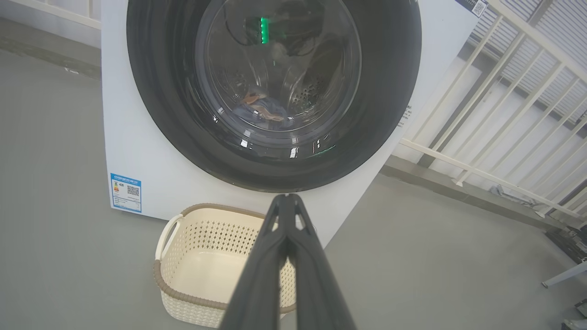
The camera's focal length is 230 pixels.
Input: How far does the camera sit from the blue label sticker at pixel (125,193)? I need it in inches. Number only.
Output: 19.5
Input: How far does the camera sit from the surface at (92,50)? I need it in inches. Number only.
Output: 39.5
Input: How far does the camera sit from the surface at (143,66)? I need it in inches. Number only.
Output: 13.1
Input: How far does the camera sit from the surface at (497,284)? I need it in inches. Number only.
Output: 32.8
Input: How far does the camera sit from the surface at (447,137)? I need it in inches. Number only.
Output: 57.8
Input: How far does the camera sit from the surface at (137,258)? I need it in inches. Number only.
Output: 18.2
